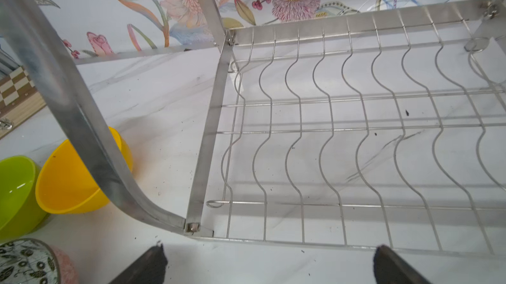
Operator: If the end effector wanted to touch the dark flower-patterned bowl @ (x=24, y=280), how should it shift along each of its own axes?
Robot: 0.247 m to the left, 0.135 m down, 0.075 m forward
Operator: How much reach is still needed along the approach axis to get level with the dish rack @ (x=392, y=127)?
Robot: around 0.185 m
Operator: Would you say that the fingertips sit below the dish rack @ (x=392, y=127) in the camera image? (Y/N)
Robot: Y
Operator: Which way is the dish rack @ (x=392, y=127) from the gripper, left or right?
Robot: right
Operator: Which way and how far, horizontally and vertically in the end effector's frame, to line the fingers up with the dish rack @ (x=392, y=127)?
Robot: 0.163 m to the right, 0.024 m down
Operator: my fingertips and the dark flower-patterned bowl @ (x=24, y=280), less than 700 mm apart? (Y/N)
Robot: Y
